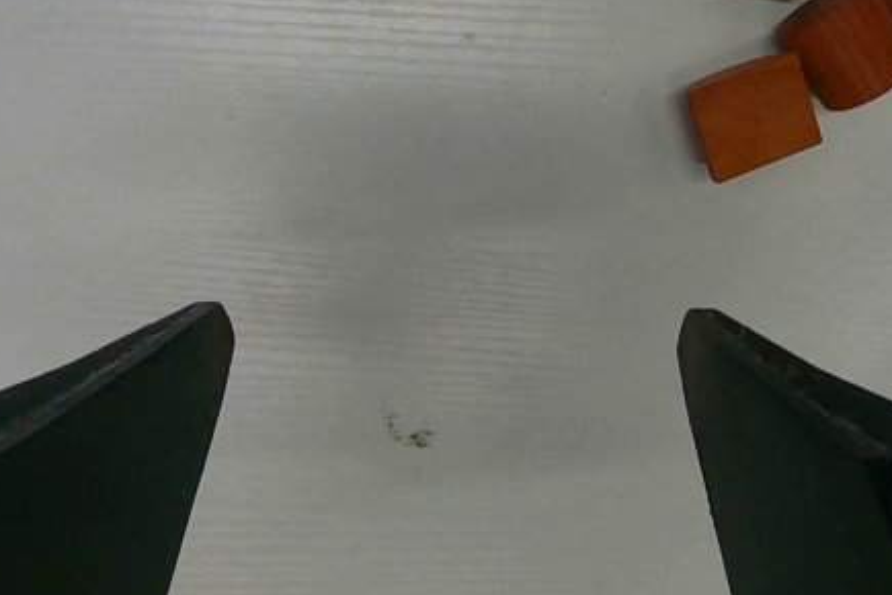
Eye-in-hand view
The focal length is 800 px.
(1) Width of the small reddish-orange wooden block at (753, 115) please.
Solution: 1.4 in
